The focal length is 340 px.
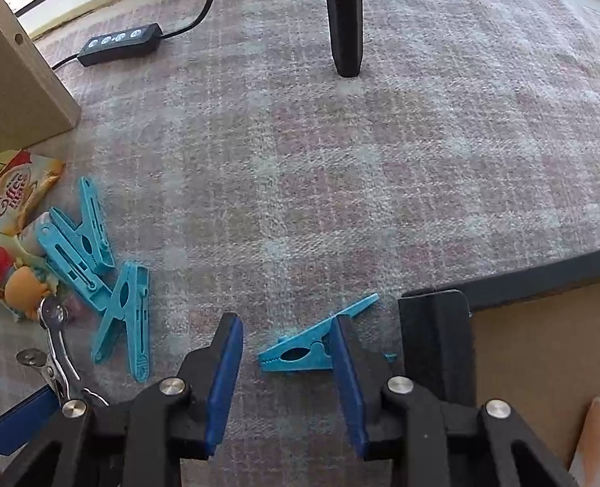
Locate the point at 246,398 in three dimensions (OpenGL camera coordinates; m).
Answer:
(-0.023, -0.068, -0.134)

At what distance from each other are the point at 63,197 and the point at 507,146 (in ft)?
0.820

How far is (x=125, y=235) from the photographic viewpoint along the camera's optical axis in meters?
0.152

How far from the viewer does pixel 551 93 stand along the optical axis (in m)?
0.152

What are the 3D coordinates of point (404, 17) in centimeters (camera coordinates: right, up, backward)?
(6.7, 13.9, -16.7)

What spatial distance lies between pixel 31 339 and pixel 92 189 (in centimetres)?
9.9

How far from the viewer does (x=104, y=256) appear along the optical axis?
144mm

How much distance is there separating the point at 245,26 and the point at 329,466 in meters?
0.242

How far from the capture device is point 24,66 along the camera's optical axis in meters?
0.115

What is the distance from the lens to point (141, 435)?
5.8 cm

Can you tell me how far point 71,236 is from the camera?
0.140 metres

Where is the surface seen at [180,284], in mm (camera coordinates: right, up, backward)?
(-54, -19, -146)

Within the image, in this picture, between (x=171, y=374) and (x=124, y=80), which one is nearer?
(x=171, y=374)

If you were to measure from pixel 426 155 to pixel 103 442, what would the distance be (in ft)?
0.546

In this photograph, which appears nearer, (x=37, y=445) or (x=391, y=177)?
(x=37, y=445)

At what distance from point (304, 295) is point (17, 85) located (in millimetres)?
197

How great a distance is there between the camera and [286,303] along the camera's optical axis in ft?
0.463

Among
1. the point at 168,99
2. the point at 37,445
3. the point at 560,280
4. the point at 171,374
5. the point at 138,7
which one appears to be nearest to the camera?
the point at 37,445

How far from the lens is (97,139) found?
0.166 metres

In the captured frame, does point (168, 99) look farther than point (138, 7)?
No

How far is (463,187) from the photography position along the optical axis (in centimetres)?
14.5

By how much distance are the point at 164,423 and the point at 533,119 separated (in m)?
0.217

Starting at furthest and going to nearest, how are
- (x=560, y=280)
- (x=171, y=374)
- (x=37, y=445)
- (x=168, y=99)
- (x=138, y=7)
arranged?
(x=138, y=7), (x=168, y=99), (x=171, y=374), (x=560, y=280), (x=37, y=445)
